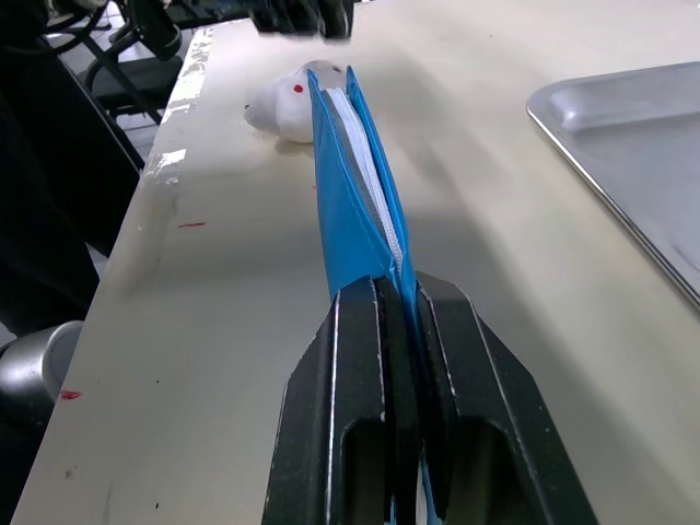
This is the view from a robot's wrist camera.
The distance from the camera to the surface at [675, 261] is 18 cm.
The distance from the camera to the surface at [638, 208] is 21 cm.
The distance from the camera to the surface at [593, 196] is 23 cm.
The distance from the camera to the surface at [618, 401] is 14 cm.
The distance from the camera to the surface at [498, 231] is 21 cm.
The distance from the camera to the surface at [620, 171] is 24 cm.
